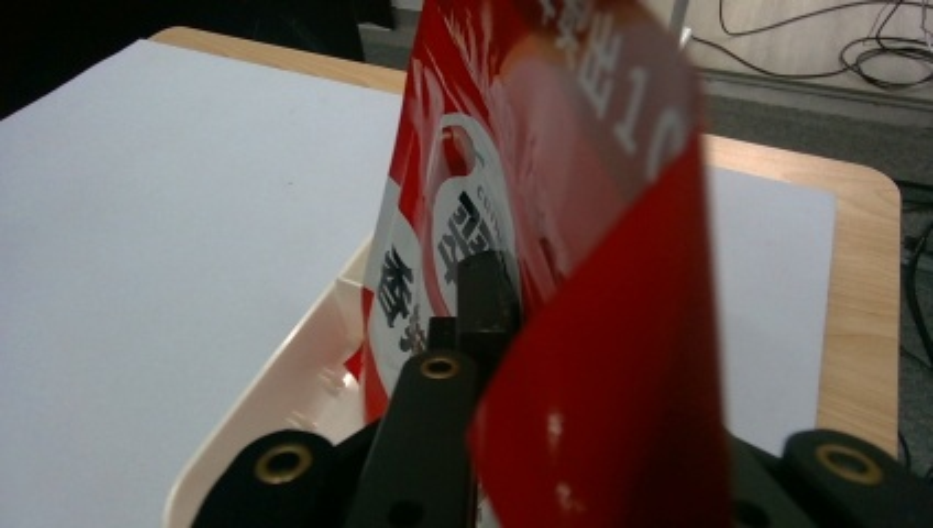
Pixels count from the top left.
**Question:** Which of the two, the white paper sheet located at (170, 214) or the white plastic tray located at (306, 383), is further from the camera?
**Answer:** Probably the white paper sheet.

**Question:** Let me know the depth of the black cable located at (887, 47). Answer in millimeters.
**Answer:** About 1377mm.

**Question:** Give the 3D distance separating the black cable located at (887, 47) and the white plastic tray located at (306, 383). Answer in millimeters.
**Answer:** Around 1859mm, point to point.

